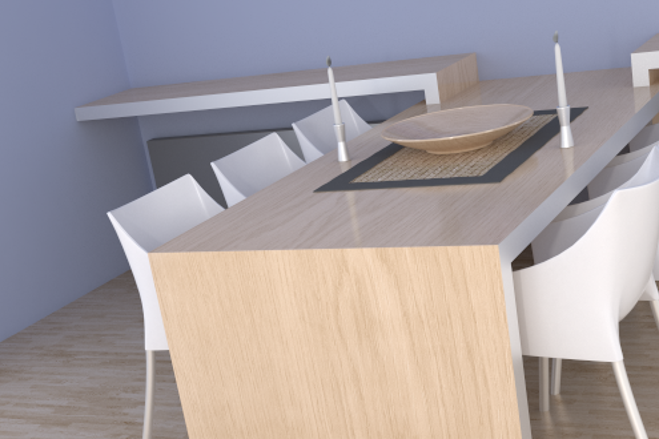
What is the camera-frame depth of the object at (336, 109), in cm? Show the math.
Edges: (330, 60), (343, 162)
Physical size parallel to the image plane ≈ 33.8 cm
Size in the image = √((343 - 330)² + (162 - 60)²) = 103 px
Focal length ≈ 1180 px
Depth = focal length · physical size / size in the image = 1180 · 33.8 / 103 = 387.2 cm
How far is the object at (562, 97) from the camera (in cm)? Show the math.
Edges: (556, 31), (567, 148)
Physical size parallel to the image plane ≈ 34.9 cm
Size in the image = √((567 - 556)² + (148 - 31)²) = 118 px
Depth = focal length · physical size / size in the image = 1180 · 34.9 / 118 = 349.0 cm
